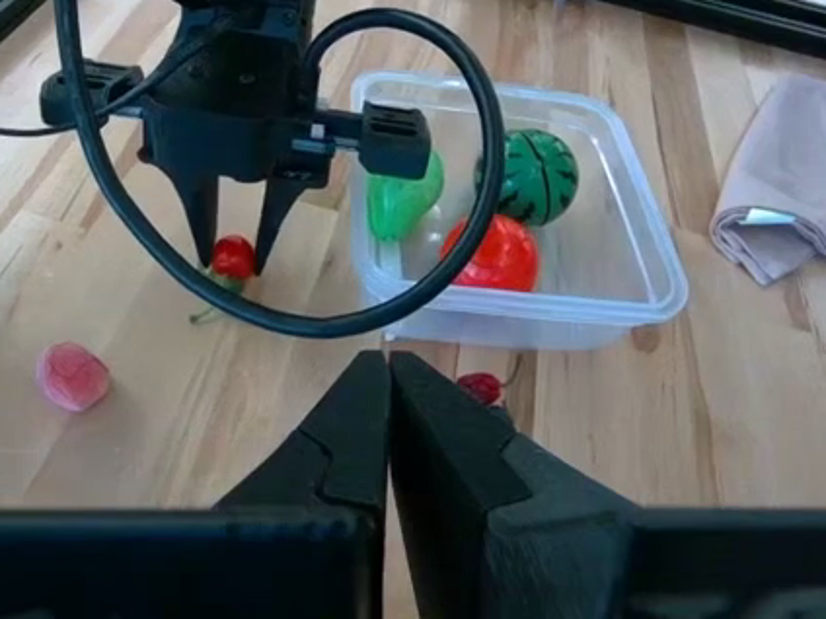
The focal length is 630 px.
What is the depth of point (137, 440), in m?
0.292
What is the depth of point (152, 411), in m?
0.302
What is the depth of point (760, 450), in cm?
33.7
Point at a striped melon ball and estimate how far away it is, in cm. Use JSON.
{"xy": [536, 172], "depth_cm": 36.1}
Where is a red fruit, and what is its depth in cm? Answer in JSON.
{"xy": [499, 257], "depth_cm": 33.5}
